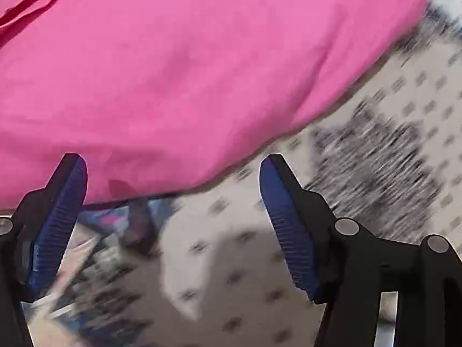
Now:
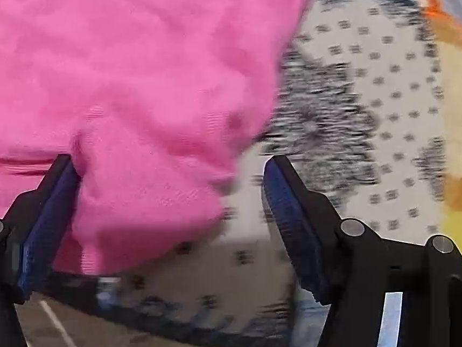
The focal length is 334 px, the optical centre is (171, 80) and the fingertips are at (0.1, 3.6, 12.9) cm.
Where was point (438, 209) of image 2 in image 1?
out of view
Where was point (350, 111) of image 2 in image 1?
[415, 178]
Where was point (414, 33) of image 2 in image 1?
out of view
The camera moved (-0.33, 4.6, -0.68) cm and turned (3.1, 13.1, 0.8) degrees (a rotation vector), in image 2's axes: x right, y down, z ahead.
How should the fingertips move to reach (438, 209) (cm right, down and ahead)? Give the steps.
Same point in image 1: out of view, so can't triangulate
Depth ~ 15.7 cm
Right of the camera ~ 18.0 cm
Down from the camera ~ 8.7 cm
From the fingertips = (right, down, depth) - fingertips = (18.0, 8.7, 15.7) - (0.1, 3.6, 12.9) = (17.9, 5.1, 2.8) cm
Between the fingers? no
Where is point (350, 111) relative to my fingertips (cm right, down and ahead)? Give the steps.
Same point in image 1: (415, 178)
Lens distortion: too large to triangulate
Depth ~ 18.6 cm
Right of the camera ~ 11.2 cm
Down from the camera ~ 2.0 cm
From the fingertips = (right, down, depth) - fingertips = (11.2, 2.0, 18.6) - (0.1, 3.6, 12.9) = (11.1, -1.6, 5.7) cm
Between the fingers? no
